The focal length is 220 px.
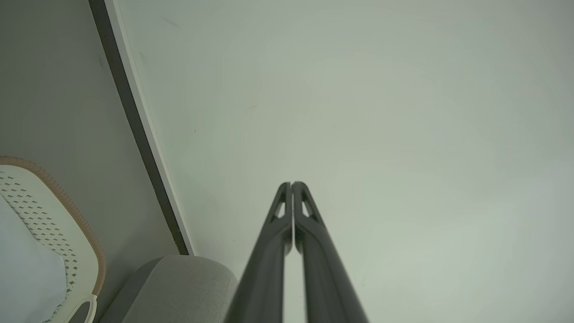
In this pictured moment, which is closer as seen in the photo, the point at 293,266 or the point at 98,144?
the point at 98,144

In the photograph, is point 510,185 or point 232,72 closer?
point 232,72

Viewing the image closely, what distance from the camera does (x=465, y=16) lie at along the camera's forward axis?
19.09 inches

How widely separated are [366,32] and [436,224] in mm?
720

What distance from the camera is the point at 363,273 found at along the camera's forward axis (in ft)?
3.229

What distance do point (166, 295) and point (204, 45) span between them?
65.7cm

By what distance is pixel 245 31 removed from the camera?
1.722ft

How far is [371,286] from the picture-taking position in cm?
103.5

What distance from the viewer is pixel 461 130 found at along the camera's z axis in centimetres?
62.6

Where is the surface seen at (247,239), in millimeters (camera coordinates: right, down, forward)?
(-162, 280, 894)

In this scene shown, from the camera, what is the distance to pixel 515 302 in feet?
3.546

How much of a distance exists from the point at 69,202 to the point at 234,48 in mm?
468

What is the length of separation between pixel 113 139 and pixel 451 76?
92.3 cm

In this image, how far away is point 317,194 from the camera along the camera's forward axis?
767mm

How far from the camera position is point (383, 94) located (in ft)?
1.932

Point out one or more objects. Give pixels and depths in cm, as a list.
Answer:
- wall (403, 112): 61.0 cm

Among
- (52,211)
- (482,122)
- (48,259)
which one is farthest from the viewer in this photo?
(482,122)

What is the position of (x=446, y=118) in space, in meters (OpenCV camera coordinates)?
(0.454, -0.149, 0.611)
